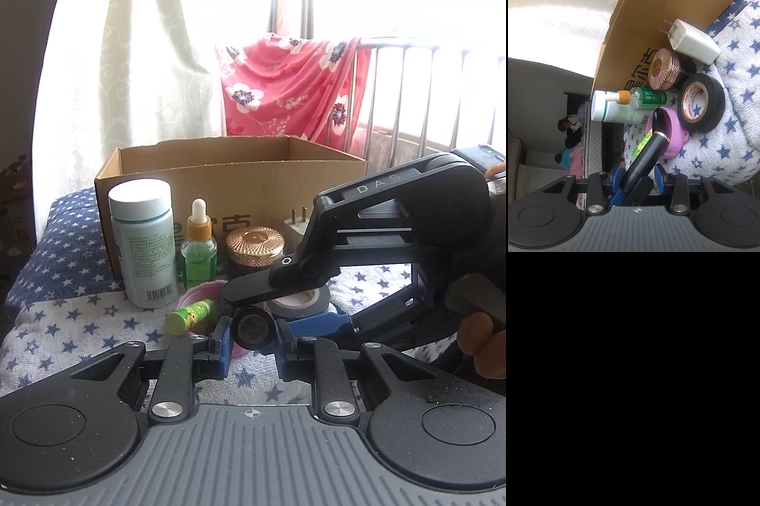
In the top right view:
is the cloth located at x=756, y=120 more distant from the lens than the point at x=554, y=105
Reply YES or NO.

NO

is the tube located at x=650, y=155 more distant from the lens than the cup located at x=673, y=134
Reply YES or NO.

NO

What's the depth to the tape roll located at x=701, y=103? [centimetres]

~14.7 cm

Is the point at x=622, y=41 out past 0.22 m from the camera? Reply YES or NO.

NO

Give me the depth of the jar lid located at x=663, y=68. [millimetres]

~152 mm

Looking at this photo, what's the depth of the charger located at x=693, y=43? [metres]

~0.113 m

